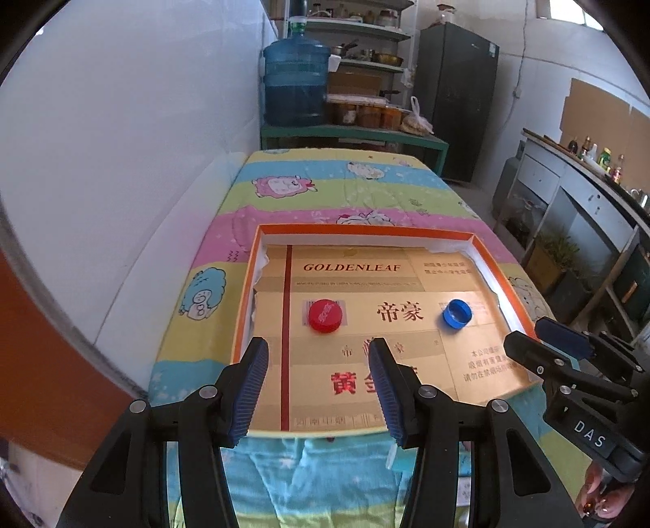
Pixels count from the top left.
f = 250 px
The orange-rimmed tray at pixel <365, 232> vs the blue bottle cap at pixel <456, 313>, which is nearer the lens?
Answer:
blue bottle cap
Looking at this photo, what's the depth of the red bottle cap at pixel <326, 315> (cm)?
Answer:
22.0
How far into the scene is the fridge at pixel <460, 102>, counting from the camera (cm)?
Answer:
141.0
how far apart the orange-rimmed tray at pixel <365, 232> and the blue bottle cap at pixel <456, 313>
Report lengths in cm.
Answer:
14.7
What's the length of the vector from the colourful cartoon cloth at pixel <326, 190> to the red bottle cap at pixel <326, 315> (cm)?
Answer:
29.5
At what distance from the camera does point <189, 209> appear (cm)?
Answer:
28.4
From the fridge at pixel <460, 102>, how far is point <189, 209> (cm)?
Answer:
217.4
